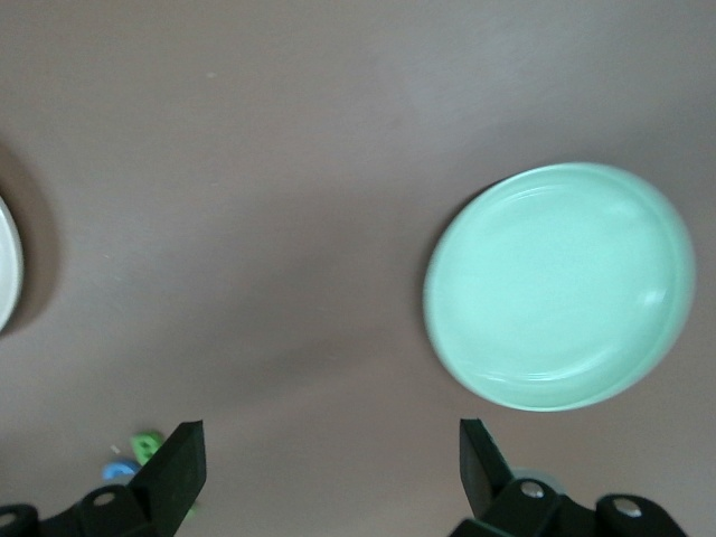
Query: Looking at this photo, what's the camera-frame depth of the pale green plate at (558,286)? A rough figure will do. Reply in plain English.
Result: The range from the camera to the pale green plate at (558,286) is 351 mm.
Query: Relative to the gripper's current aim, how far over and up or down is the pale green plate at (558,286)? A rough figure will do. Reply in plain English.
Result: The alignment correction needed for the pale green plate at (558,286) in the gripper frame is 174 mm to the right and 24 mm up.
